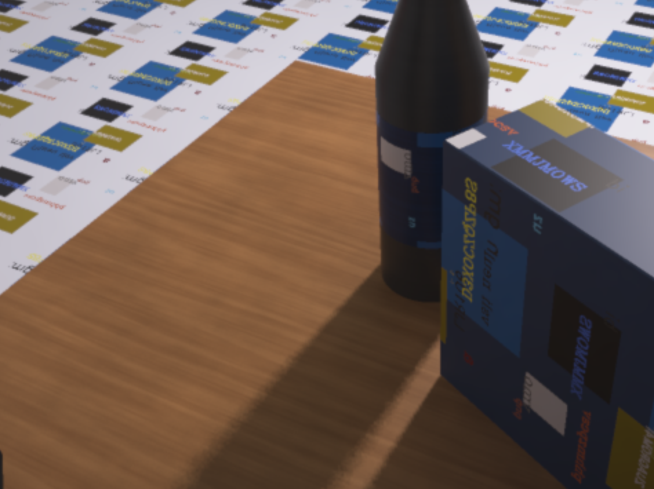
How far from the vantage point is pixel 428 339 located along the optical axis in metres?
0.562

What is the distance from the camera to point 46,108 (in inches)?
85.02

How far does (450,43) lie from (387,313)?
165 mm

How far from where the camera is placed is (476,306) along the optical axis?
0.480 m

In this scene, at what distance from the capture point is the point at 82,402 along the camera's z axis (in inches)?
21.25

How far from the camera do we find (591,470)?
0.451m

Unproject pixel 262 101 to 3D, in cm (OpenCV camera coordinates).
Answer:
(-4.9, -11.1, 78.2)

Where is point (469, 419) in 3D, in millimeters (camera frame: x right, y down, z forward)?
(73, 89, 514)

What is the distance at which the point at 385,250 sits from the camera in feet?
1.917

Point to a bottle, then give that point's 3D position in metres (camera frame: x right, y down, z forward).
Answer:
(425, 86), at (0.049, -0.079, 0.501)

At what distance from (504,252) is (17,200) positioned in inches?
62.58

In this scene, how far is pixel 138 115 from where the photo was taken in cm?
211.6

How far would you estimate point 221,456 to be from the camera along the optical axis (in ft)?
1.656
